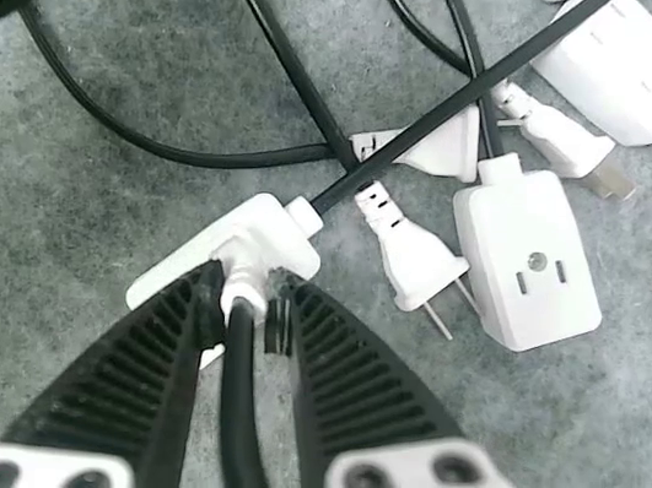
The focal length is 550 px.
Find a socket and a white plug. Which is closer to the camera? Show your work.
Socket: pixel (526, 249), depth ≈ 16.5 cm
White plug: pixel (243, 282), depth ≈ 12.1 cm
Depths: 12.1 < 16.5
Closer: white plug
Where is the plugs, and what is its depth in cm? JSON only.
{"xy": [414, 256], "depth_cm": 16.9}
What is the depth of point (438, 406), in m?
0.086
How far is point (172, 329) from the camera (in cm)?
10.3
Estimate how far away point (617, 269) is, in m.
0.188
